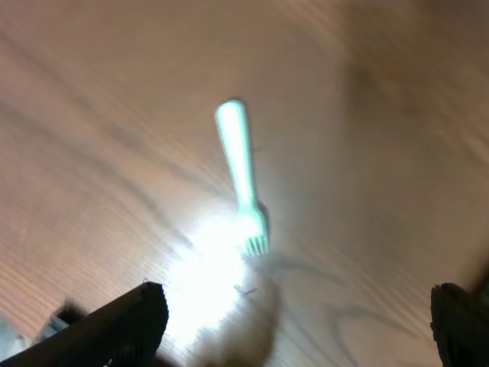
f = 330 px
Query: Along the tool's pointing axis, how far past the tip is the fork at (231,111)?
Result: 25.8cm along the approach axis.
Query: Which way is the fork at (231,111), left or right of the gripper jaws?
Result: That's left.
